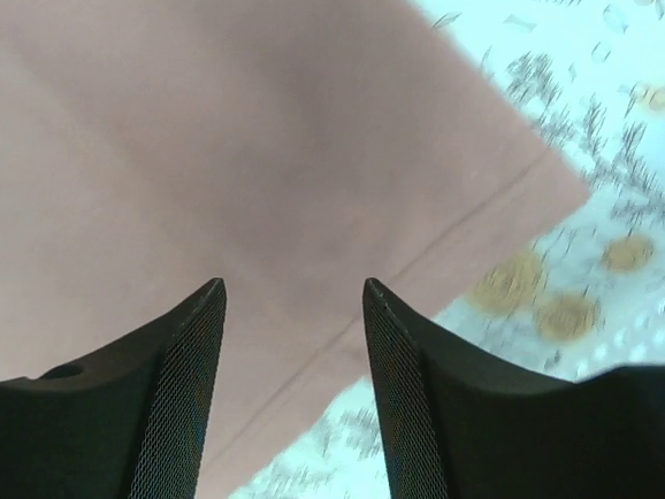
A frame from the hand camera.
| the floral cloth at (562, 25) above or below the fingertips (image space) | above |
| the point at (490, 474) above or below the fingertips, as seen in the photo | below |
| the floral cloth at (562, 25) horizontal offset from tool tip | 0.10m to the right |
